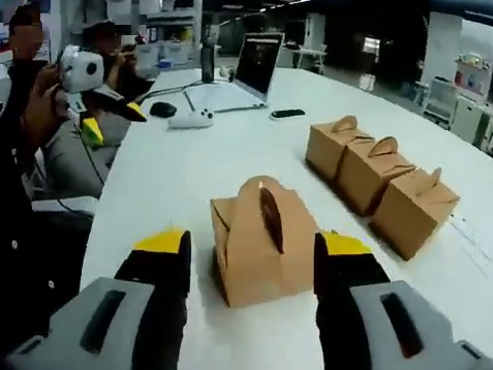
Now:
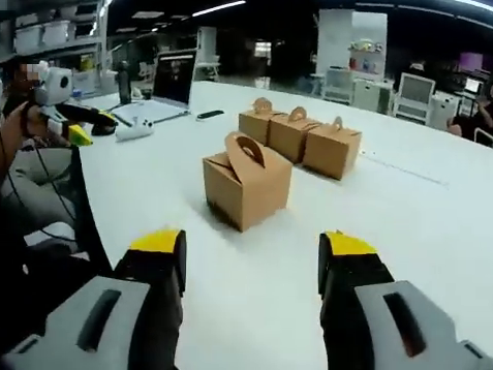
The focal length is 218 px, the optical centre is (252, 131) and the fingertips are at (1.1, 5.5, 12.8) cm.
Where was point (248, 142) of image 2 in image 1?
[271, 199]
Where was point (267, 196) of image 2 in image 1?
[270, 284]
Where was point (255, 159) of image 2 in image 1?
[272, 230]
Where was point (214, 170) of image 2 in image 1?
[216, 223]
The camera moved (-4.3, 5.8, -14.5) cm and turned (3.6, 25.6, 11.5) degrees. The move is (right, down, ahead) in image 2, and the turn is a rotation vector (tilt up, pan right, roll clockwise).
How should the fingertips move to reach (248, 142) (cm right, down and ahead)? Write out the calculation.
Same point in image 1: (271, 199)
Lens distortion: small
Corrected for the turn = (271, 199) rotated by (-3.6, -25.6, -11.5) degrees = (186, 223)
Shift in y = 223 - 142 = 81 px
Pixels from centre = 223 - 131 = 92 px
Depth = (focal length · move down - pixels from centre · move ahead) / shift = (218 · 5.8 - 92 · (-14.5)) / 81 = (1264.4 - (-1334)) / 81 = 2598.4 / 81 = 32.1 cm
Right of the camera = (x - centre x) · depth / focal length = (248 - 252) · 32.1 / 218 = -0.6 cm
Down from the camera = (y - centre y) · depth / focal length = (142 - 131) · 32.1 / 218 = 1.6 cm
From the fingertips = (right, down, depth) - fingertips = (-0.6, 1.6, 32.1) - (1.1, 5.5, 12.8) = (-1.7, -3.9, 19.3) cm
Between the fingers? no
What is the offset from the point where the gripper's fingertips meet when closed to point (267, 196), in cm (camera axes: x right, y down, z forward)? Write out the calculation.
Same point in image 1: (270, 284)
Lens distortion: too large to triangulate
Depth by eye ≈ 30.0 cm
Right of the camera ≈ 2.1 cm
Down from the camera ≈ 9.3 cm
From the fingertips = (right, down, depth) - fingertips = (2.1, 9.3, 30.0) - (1.1, 5.5, 12.8) = (1.0, 3.8, 17.2) cm
Between the fingers? no
